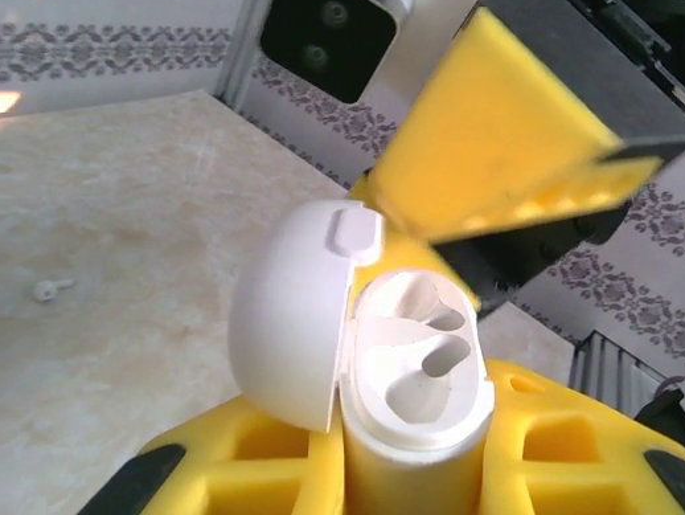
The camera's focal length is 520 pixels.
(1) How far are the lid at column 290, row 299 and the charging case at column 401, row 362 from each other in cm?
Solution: 1.8 cm
